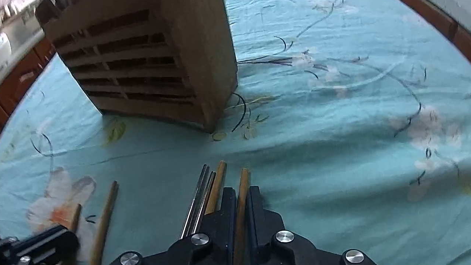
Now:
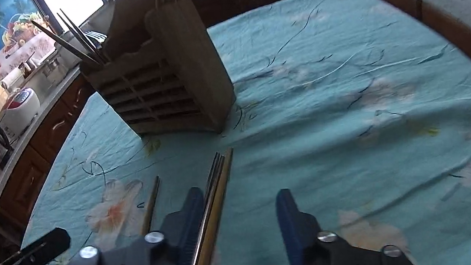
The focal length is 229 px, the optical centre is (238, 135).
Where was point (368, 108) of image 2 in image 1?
[417, 143]
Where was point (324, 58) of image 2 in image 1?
[360, 60]
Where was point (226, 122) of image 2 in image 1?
[221, 118]
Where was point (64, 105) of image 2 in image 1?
[35, 56]
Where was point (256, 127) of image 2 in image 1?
[267, 137]
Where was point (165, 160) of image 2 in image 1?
[128, 158]
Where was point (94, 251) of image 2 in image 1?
on the gripper
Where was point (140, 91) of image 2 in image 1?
[106, 55]
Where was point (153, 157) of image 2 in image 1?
[112, 149]
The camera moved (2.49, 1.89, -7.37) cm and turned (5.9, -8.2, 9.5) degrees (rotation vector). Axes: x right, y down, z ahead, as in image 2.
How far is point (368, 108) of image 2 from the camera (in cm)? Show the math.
In image 1: (417, 143)
Lens distortion: too large to triangulate
Estimated depth ≈ 17.6 cm
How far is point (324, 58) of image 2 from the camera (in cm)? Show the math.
In image 1: (360, 60)
Lens distortion: too large to triangulate
Estimated depth ≈ 24.7 cm
